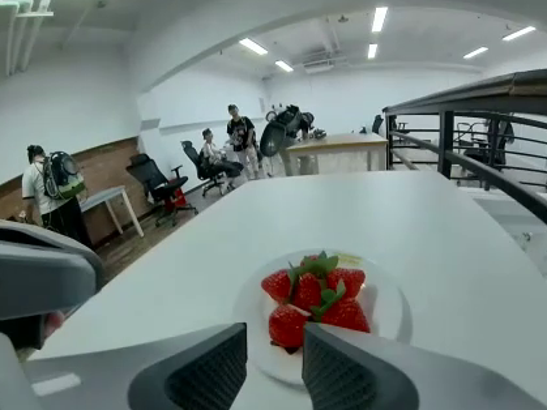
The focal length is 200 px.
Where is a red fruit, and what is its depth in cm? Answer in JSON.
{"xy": [286, 324], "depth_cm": 13.4}
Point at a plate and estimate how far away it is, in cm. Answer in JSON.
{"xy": [381, 300], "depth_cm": 14.8}
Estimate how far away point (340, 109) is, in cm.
579.7
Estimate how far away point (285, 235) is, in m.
0.307
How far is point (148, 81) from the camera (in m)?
2.325
